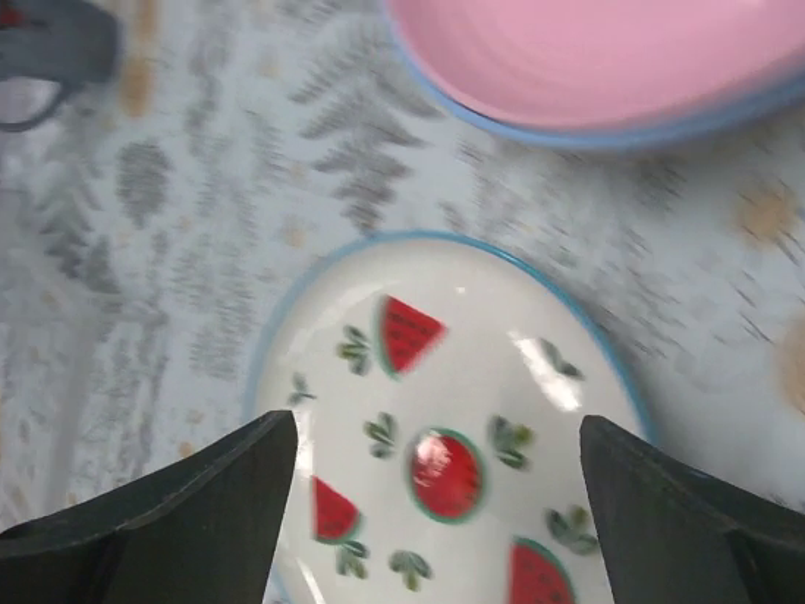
I want to know the distance between the gripper fingertips and the pink plate located at x=546, y=65. Give it in mm.
Answer: 113 mm
